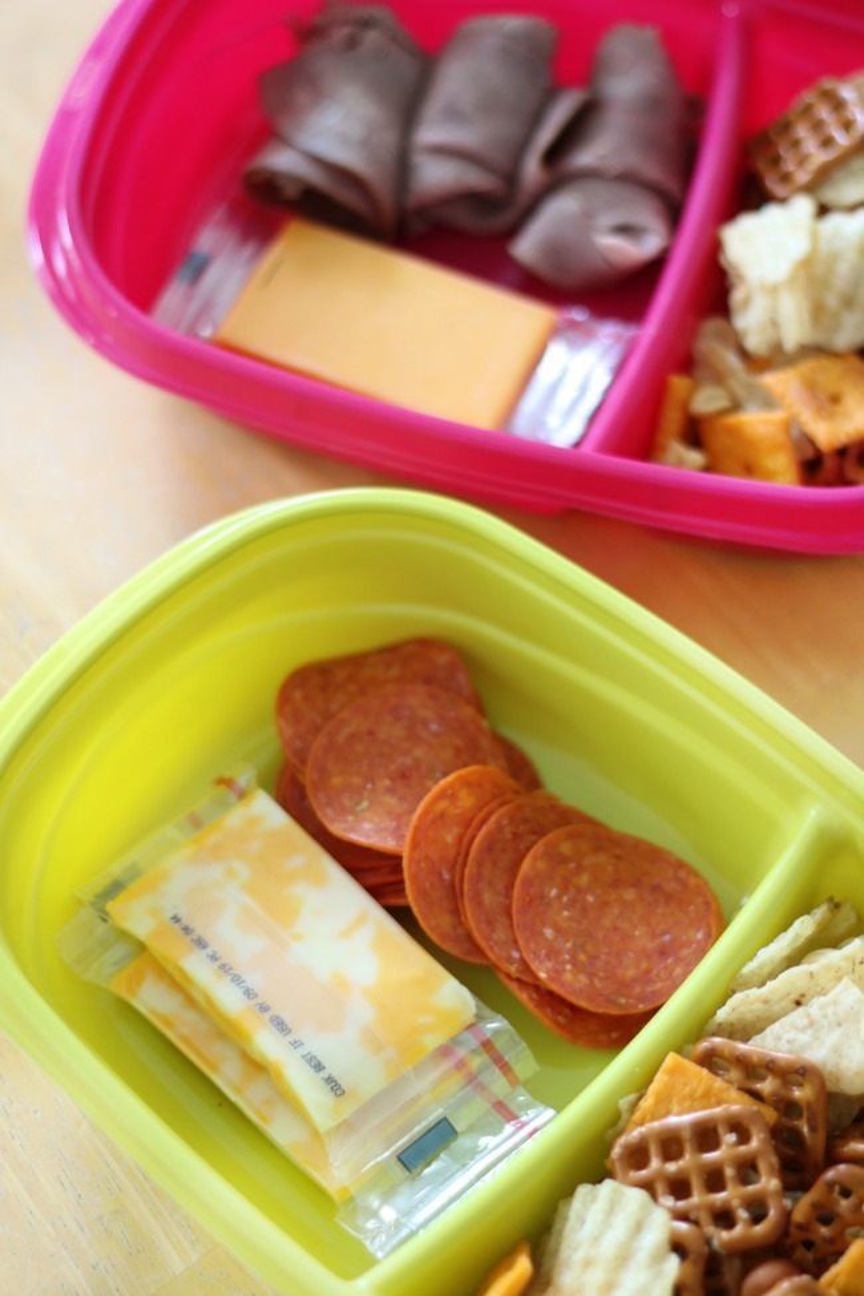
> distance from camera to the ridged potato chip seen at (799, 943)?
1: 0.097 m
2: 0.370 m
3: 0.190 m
2
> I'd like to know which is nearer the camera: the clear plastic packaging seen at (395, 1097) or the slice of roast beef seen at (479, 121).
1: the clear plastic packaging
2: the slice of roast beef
1
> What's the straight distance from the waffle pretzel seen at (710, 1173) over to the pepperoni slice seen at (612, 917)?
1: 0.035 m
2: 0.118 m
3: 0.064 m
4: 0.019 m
3
